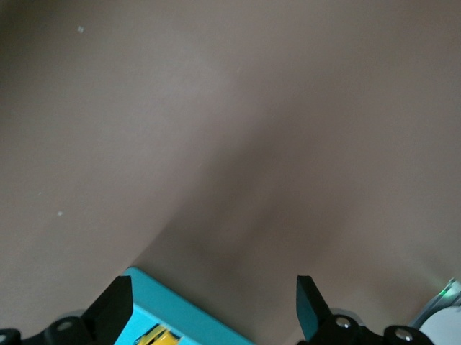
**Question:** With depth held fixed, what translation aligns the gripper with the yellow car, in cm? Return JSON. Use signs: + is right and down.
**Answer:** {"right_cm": -11.9, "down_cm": 24.4}

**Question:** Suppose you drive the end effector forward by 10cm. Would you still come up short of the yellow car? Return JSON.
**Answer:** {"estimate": true}

